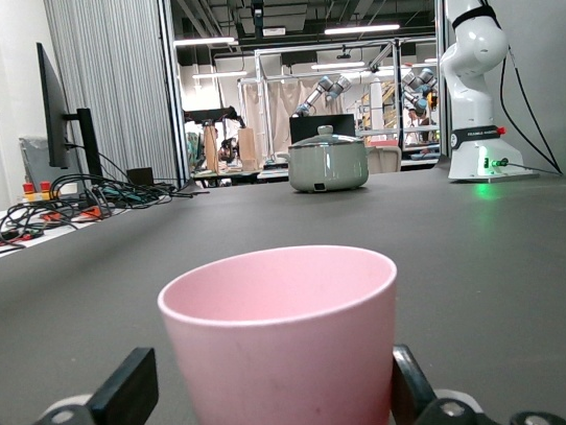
camera to the point at (162, 381) longer than camera to the monitor at (51, 107)? True or false?

False.

quick check: the point at (408, 299) or the point at (225, 222) closer to cam? Reply in plain English.

The point at (408, 299) is nearer.

Camera distance of the point at (86, 85)? I need it in inches. Reply in plain English.

Depth: 114.5in.

Please compare the point at (525, 62) and the point at (21, 384) and say which is nearer to the camera. Reply in plain English.

The closer one is the point at (21, 384).

how far is the monitor at (51, 107) from the point at (162, 381) in real life
I need it in inches. Reply in plain English.

Looks like 44.8in.

How far from the point at (408, 299) is the point at (86, 85)? I need it in inches. Reply in plain English.

The distance is about 123.7in.

How far back from the lens is the point at (344, 291)? I need it in inches. Reply in plain English.

About 6.2in from the camera.

